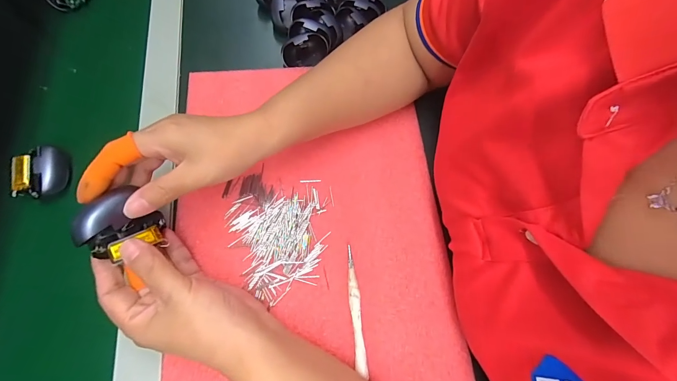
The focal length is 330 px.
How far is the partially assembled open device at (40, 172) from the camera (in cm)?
34.4
